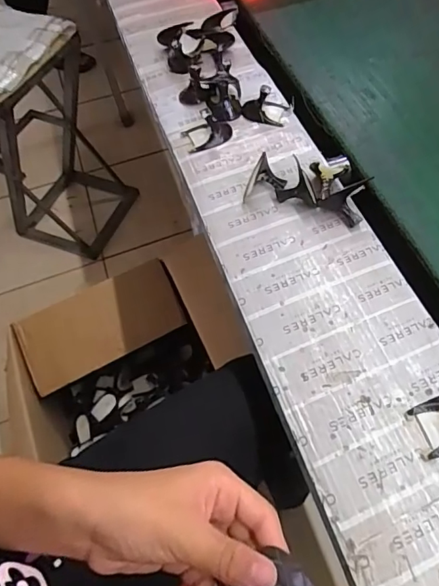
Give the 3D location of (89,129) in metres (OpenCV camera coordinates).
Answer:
(-0.494, -0.634, 1.829)

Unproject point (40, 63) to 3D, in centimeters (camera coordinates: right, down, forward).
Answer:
(-41.3, -53.4, 109.3)

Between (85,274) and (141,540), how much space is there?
1.34 m

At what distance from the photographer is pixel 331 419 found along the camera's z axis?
19.50 inches

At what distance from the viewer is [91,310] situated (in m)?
1.17

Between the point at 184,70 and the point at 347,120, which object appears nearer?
the point at 347,120

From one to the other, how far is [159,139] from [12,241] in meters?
0.61

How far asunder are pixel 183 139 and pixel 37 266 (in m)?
1.05

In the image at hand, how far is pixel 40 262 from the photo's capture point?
5.277 ft

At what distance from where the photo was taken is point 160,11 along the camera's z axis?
2.807ft

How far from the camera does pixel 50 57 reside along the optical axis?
3.690ft

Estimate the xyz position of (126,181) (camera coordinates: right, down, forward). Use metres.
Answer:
(-0.334, -0.411, 1.741)

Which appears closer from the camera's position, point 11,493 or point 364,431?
point 11,493

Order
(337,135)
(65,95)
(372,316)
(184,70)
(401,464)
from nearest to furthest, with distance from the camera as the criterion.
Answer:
1. (401,464)
2. (372,316)
3. (337,135)
4. (184,70)
5. (65,95)

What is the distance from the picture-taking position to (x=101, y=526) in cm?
32.9

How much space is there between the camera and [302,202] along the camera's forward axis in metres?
0.62

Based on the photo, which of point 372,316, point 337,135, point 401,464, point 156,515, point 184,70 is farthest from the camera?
point 184,70

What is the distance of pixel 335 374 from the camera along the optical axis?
1.686ft

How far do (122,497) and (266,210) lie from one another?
390mm

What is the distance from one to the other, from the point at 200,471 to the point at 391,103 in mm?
637

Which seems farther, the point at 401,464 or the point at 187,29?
the point at 187,29

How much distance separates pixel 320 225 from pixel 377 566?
1.179ft

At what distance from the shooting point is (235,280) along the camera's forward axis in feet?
1.91
